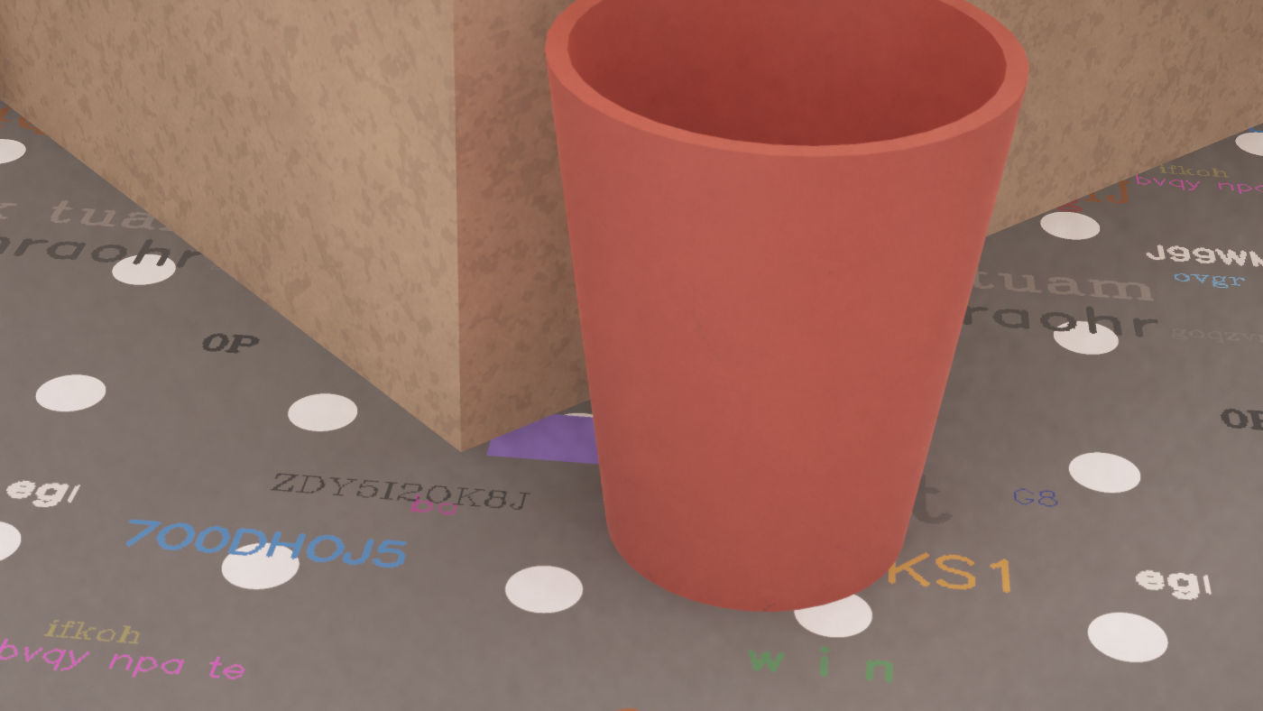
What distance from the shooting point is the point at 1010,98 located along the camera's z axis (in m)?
0.294

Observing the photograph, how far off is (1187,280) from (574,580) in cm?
14.7

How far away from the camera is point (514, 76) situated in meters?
0.334

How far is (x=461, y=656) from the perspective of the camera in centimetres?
31.7

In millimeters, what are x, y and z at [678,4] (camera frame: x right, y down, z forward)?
(7, -52, 330)

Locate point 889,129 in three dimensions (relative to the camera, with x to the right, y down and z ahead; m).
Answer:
(0.038, -0.034, 0.334)

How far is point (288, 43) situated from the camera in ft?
1.192

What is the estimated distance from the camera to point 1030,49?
41.2 cm

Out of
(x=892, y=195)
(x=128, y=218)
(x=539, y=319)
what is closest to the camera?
(x=892, y=195)

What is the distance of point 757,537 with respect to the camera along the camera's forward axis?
1.044 feet

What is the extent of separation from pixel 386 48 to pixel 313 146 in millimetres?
34

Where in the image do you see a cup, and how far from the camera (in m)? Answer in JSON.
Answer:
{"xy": [774, 271], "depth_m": 0.289}

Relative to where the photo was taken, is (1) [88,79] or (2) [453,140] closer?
(2) [453,140]

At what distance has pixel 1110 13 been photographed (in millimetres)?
424

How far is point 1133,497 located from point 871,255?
3.48 inches

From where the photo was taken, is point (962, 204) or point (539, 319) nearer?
point (962, 204)

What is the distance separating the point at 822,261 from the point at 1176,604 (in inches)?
3.38

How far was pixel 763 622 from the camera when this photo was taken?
32.5 cm
